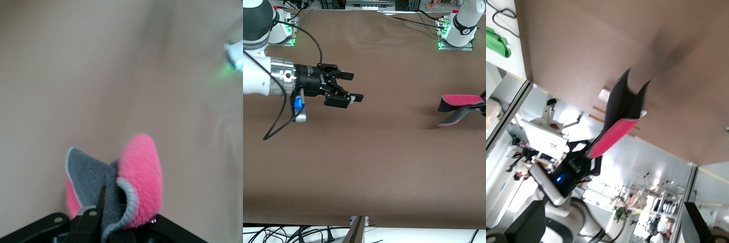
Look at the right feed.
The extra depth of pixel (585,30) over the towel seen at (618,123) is 23.8 centimeters.
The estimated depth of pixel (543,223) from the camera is 15.3 centimeters.
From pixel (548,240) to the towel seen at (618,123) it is 35.9 centimeters.
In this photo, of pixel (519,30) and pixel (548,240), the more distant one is pixel (519,30).
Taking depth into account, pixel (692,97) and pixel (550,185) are 58.3 centimeters apart.
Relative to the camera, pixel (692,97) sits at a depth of 85.0 centimeters.
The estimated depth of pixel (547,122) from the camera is 250.0 centimeters.
